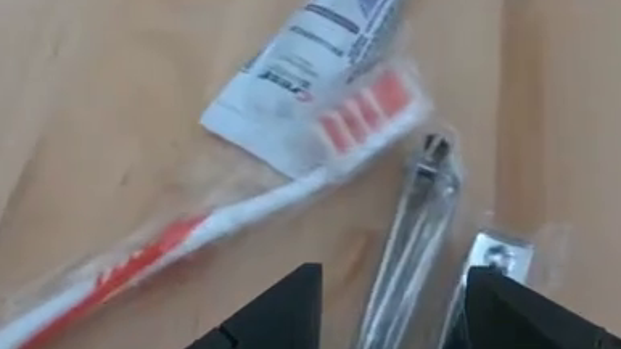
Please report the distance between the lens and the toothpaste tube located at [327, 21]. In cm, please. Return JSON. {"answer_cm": 16.1}
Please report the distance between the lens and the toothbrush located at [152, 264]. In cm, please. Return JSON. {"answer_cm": 14.3}
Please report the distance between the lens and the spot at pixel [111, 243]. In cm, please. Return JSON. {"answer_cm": 14.9}
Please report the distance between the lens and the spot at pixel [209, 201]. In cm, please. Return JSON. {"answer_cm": 15.2}
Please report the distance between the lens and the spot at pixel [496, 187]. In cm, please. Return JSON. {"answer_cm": 14.8}
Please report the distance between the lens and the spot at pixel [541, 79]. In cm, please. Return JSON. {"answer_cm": 16.3}
